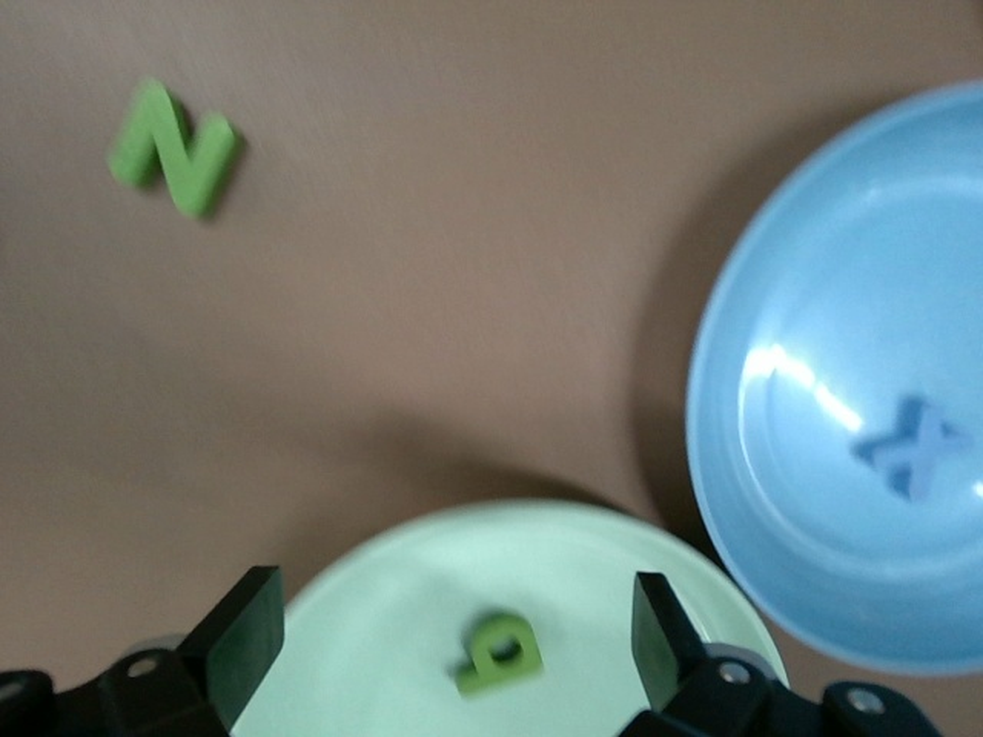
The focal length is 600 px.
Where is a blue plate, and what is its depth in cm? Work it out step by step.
Location: (834, 406)
Endpoints: (834, 140), (834, 654)
Apparent size = 654 - 140 = 514 px
True size ≈ 17.0 cm
Depth = focal length × true size / apparent size = 600 × 17.0 / 514 = 19.8 cm
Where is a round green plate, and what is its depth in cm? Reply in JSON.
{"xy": [374, 653], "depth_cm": 20.9}
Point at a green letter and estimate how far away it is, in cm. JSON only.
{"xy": [155, 137], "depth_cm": 17.9}
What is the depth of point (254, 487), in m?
0.207
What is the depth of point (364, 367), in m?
0.203
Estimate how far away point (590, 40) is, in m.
0.192
